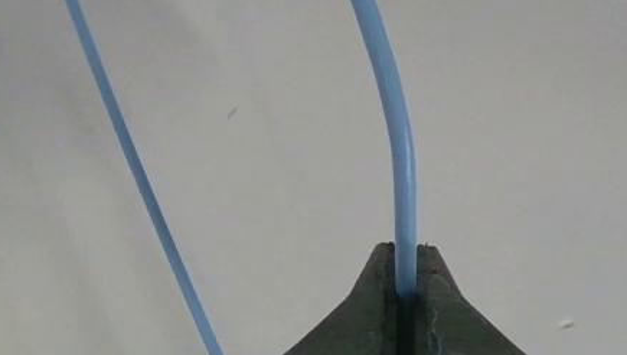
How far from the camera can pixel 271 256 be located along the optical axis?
0.835ft

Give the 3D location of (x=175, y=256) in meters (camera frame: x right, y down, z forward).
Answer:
(-0.053, 0.031, 0.255)

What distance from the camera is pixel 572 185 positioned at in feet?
0.848

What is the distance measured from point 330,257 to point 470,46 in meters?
0.109

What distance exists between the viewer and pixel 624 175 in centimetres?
25.9

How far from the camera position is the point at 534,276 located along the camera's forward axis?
254mm

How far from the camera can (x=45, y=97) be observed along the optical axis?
0.260 meters

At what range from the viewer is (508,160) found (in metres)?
0.259

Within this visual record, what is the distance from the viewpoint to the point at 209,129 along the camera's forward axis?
0.851 feet

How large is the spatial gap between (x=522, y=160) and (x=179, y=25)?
0.505 feet

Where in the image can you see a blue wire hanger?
(405,196)

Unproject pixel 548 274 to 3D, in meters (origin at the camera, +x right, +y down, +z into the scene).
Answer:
(0.101, 0.042, 0.254)

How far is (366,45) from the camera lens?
0.858 ft

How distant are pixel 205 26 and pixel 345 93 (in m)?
0.063
